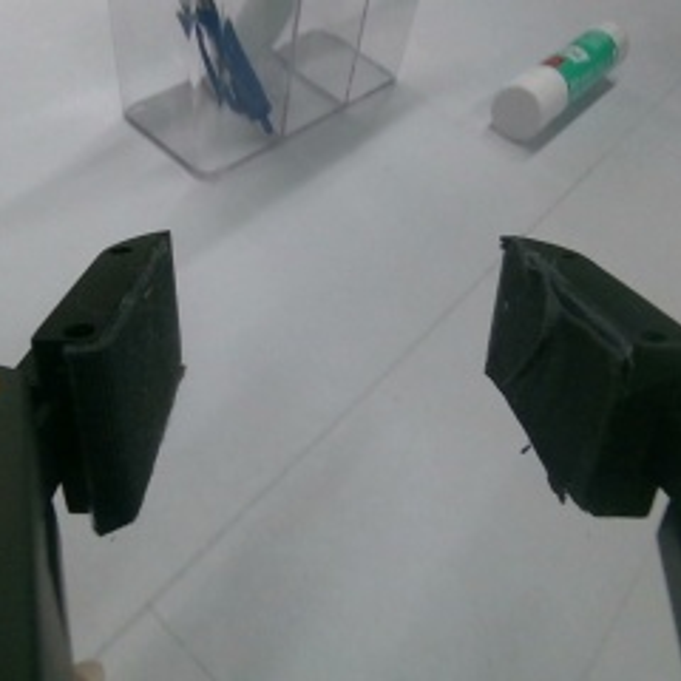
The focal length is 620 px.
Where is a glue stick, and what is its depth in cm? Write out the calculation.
Pixel: (549, 89)
Endpoints: (545, 63), (575, 98)
Size in pixels = sqrt((575 - 545)^2 + (98 - 63)^2) = 46 px
Real size ≈ 2.1 cm
Distance from the camera = focal length * real size / size in pixels = 620 * 2.1 / 46 = 28.3 cm
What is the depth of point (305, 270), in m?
0.22
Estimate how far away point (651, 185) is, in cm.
27.7
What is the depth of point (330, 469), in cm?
18.0
